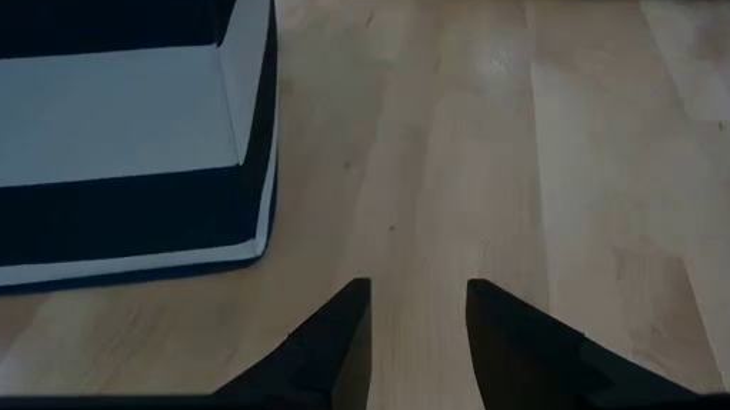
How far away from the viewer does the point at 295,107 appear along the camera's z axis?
0.422 metres

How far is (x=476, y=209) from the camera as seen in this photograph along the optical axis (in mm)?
326

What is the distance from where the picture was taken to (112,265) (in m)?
0.278

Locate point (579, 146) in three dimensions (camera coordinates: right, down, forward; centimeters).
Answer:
(17.3, -4.7, 36.9)

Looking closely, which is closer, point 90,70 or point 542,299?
point 90,70

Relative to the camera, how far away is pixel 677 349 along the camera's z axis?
24.6cm

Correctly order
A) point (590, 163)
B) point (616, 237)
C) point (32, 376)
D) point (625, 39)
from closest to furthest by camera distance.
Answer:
point (32, 376) → point (616, 237) → point (590, 163) → point (625, 39)

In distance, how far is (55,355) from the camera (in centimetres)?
26.4

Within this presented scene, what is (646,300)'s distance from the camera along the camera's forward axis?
0.881 ft

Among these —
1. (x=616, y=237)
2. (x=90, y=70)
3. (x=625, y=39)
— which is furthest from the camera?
(x=625, y=39)

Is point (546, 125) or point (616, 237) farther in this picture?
point (546, 125)

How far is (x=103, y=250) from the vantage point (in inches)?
10.51

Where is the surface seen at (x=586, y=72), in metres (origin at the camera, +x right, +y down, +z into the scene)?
(0.215, -0.129, 0.444)

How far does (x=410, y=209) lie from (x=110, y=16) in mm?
216

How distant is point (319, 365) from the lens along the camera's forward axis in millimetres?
66

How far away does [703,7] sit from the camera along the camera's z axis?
1.737ft

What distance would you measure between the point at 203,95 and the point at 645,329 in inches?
10.32

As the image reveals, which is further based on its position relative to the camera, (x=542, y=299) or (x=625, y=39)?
(x=625, y=39)

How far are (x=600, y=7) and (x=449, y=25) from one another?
0.185 m

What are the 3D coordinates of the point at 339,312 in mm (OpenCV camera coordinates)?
(-5, 20, 86)

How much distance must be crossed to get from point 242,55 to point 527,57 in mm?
332

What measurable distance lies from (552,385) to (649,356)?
23.0 centimetres
